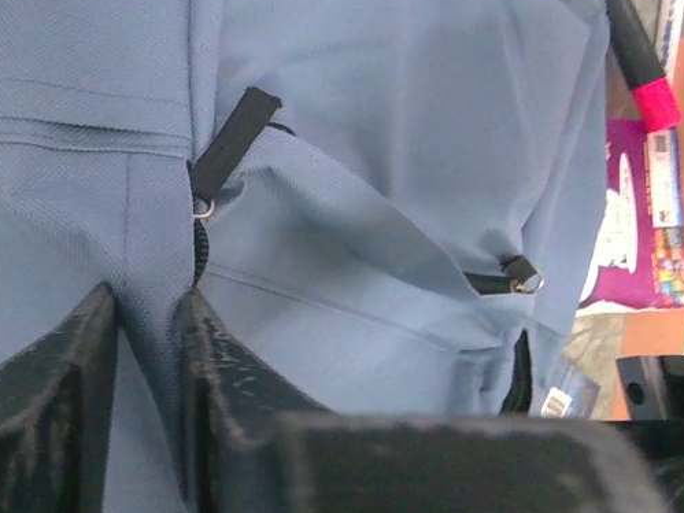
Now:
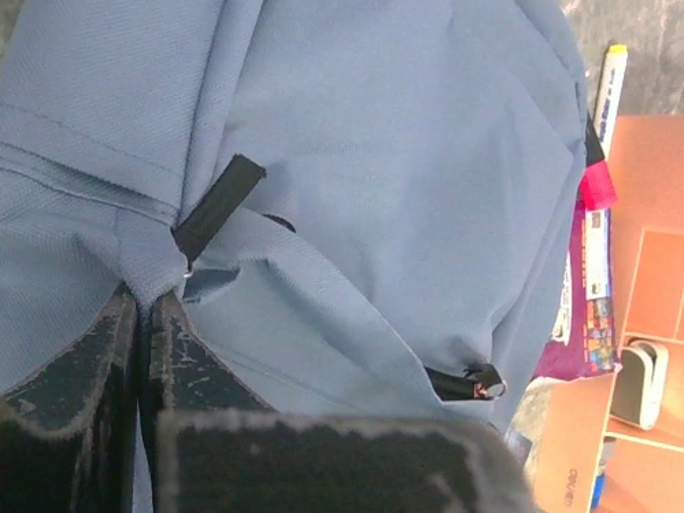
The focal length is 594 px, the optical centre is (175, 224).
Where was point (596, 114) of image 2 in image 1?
[657, 34]
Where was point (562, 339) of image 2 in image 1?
[626, 266]
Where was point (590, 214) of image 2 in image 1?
[652, 136]
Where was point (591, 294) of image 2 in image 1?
[659, 222]
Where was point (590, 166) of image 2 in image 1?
[648, 82]
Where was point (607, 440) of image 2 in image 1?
out of view
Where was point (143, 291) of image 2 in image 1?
moved
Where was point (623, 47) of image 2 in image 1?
out of view
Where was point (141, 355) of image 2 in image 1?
on the gripper
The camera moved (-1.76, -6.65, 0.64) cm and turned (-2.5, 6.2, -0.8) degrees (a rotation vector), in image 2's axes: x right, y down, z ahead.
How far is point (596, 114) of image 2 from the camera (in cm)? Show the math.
Same point in image 1: (657, 34)
Lens distortion: too large to triangulate
Depth ≈ 44.6 cm
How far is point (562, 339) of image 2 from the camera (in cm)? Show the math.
Same point in image 1: (626, 266)
Lens distortion: too large to triangulate
Depth ≈ 40.9 cm
